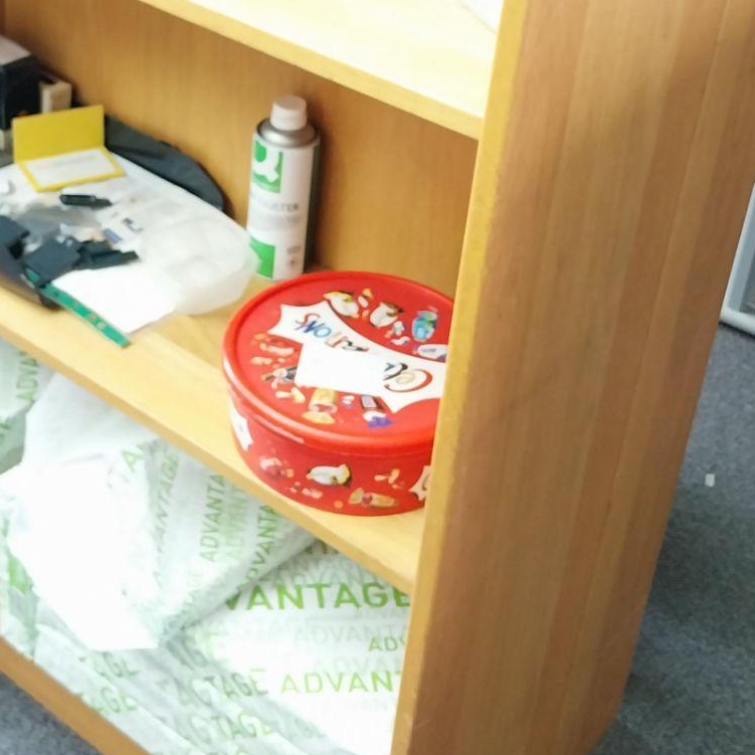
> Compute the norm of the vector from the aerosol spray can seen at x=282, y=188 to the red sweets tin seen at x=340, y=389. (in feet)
around 0.9 feet
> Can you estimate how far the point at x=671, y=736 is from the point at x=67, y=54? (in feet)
around 3.4 feet
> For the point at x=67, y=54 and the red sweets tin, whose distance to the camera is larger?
the point at x=67, y=54
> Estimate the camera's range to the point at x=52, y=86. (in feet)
around 7.1 feet
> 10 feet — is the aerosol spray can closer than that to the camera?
yes
